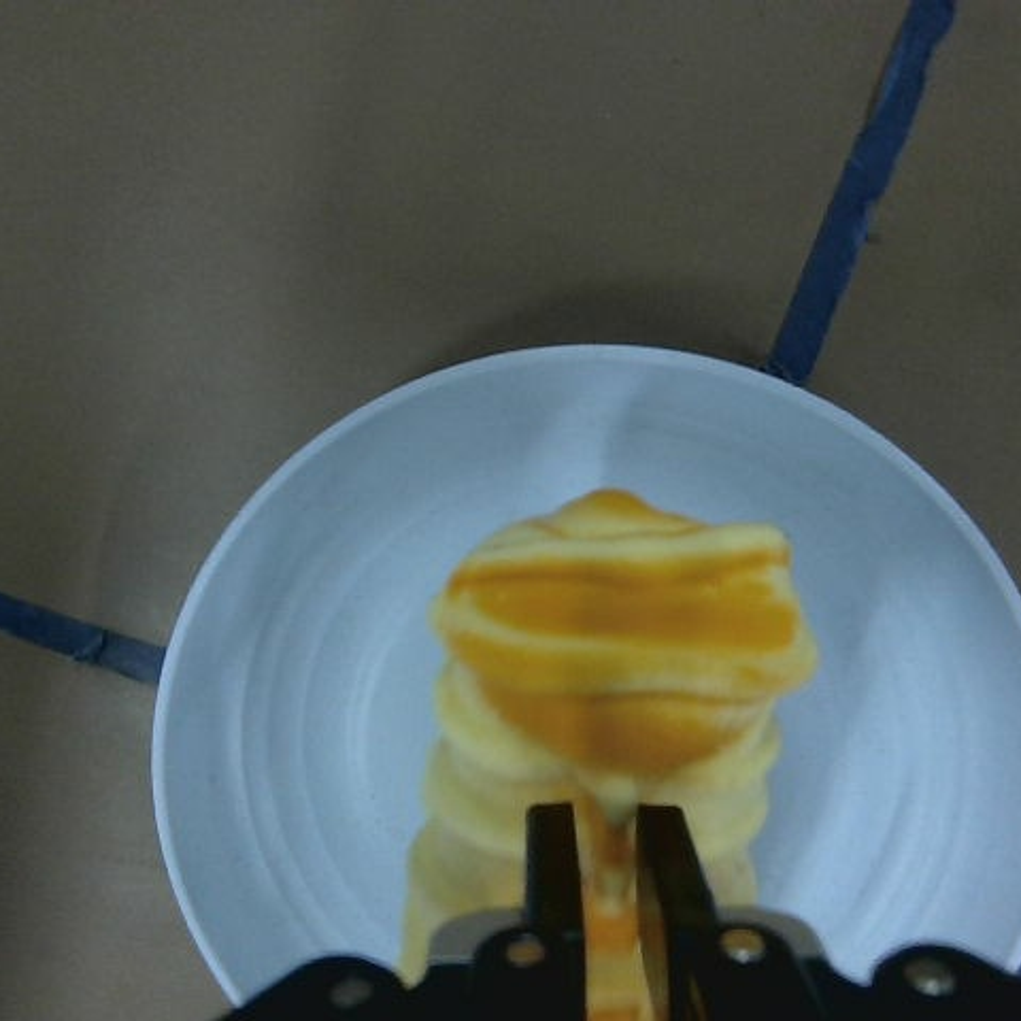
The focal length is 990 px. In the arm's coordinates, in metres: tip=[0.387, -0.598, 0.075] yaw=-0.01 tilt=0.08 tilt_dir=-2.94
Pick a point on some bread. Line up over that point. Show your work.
Bread: pixel (611, 639)
Spot straight below the gripper: (604, 866)
Error right in the image ≈ 0.002 m
Error up in the image ≈ 0.039 m
Image right, in the arm's axes = (cos(yaw), sin(yaw)) = (cos(-0.01), sin(-0.01)) = (1.000, -0.010)
Image up, in the arm's axes = (-sin(yaw), cos(yaw)) = (0.010, 1.000)
Move = error right × image right + error up × image up = 0.002 × (1.000, -0.010) + 0.039 × (0.010, 1.000) = (0.002, 0.039) m
New position = tip + move = (0.387, -0.598) + (0.002, 0.039) = (0.389, -0.559) m
Length of the move = √(0.002² + 0.039²) = 0.039 m
Lined up before moving (within 0.02 m)? 0.039 ≥ 0.02, so no
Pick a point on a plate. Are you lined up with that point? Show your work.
Plate: pixel (315, 703)
Spot straight below the gripper: (604, 866)
Error right in the image ≈ -0.070 m
Error up in the image ≈ 0.003 m
Image right, in the arm's axes = (cos(yaw), sin(yaw)) = (cos(-0.01), sin(-0.01)) = (1.000, -0.010)
Image up, in the arm's axes = (-sin(yaw), cos(yaw)) = (0.010, 1.000)
Move = error right × image right + error up × image up = -0.070 × (1.000, -0.010) + 0.003 × (0.010, 1.000) = (-0.070, 0.004) m
New position = tip + move = (0.387, -0.598) + (-0.070, 0.004) = (0.317, -0.594) m
Length of the move = √((-0.070)² + 0.004²) = 0.070 m
Lined up (within 0.02 m)? 0.070 ≥ 0.02, so no
